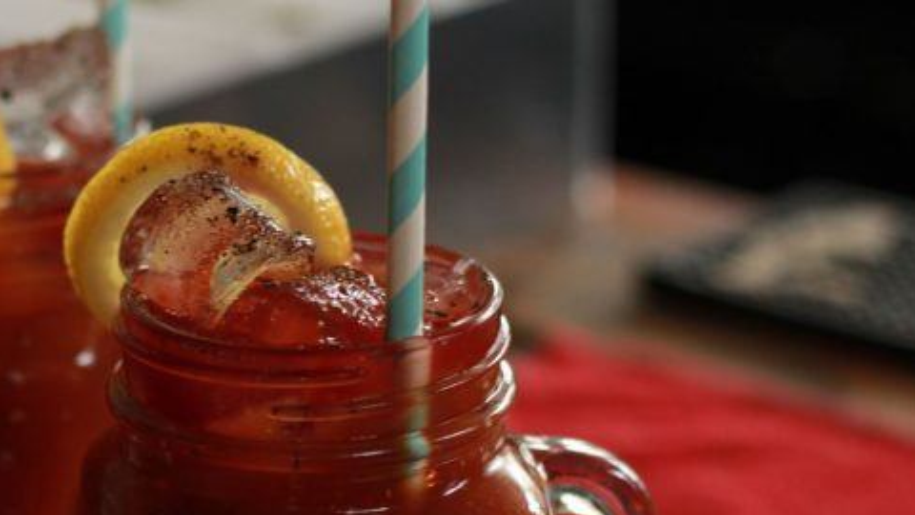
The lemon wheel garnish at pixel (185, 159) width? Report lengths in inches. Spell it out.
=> Two inches
